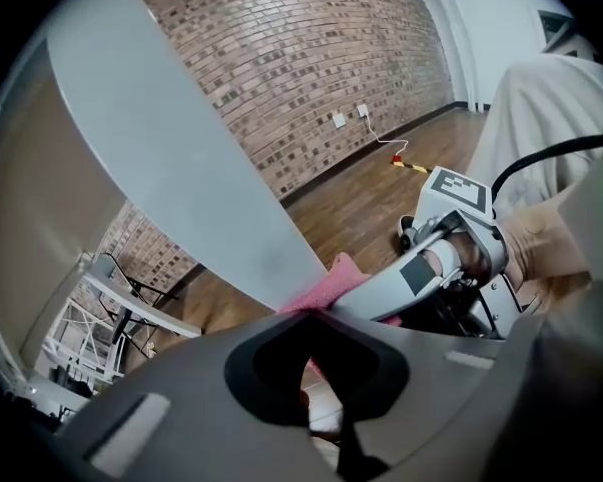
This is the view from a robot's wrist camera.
Operator: Is the spot at pixel (289,159) further back in the scene than the spot at pixel (258,137)? (Y/N)
Robot: Y.
Operator: Give the 3D distance separating the spot at pixel (373,252) and the spot at pixel (370,156). (Unit: cm)
Robot: 100.5 cm
Operator: Give the depth of the spot at pixel (207,284) relative to the camera. (Unit: cm)
Robot: 105.1 cm, roughly.
